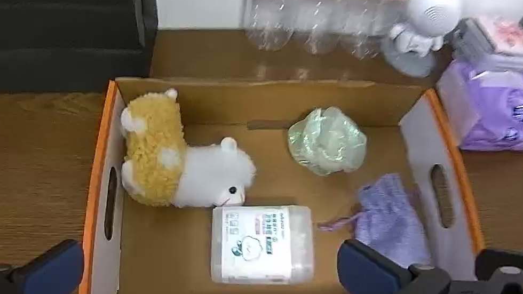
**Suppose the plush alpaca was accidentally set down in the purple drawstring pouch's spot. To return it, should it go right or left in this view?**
left

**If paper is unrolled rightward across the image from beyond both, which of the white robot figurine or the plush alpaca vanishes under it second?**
the white robot figurine

